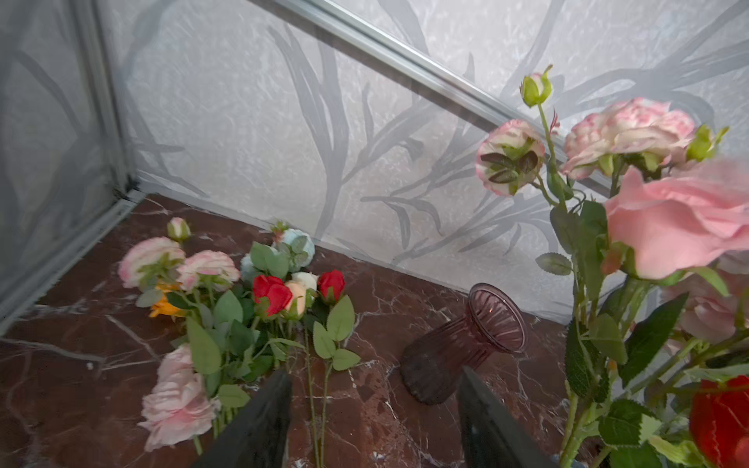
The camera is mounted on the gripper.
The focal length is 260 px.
Tell me: left or right, which way does the red rose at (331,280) have to move in this photo to be in line with the gripper?
[A] left [B] right

B

When the red rose is moved to the maroon ribbed vase, does it go right or left in the photo?
[A] left [B] right

B

Is 500 mm of forward travel enough to carry the fingertips beyond the point where they line up with the maroon ribbed vase?
[A] Yes [B] No

A

